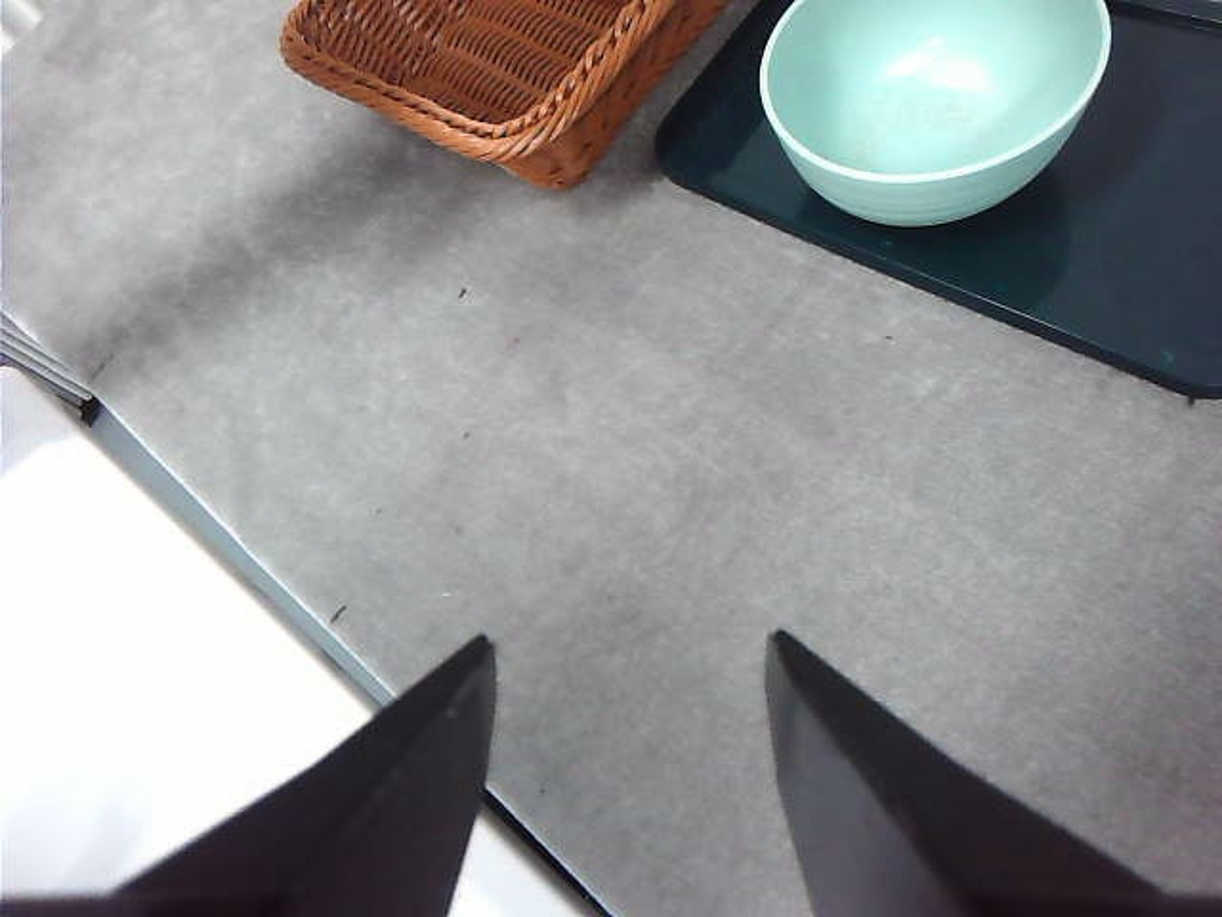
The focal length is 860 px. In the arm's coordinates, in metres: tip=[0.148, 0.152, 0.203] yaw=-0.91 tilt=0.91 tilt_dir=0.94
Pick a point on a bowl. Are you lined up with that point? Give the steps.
Bowl: at (932, 106)
Where the gripper would land, going straight down: (815, 807)
Offset right in the image ≈ 0.077 m
Offset up in the image ≈ 0.276 m
Image right, in the arm's axes = (cos(yaw), sin(yaw)) = (cos(-0.91), sin(-0.91)) = (0.614, -0.790)
Image up, in the arm's axes = (-sin(yaw), cos(yaw)) = (0.790, 0.614)
Move = offset right × image right + offset up × image up = 0.077 × (0.614, -0.790) + 0.276 × (0.790, 0.614) = (0.265, 0.109) m
Goal = tip + move = (0.148, 0.152) + (0.265, 0.109) = (0.413, 0.261) m
Length of the move = √(0.265² + 0.109²) = 0.287 m
Lined up (within 0.02 m)? 0.287 ≥ 0.02, so no
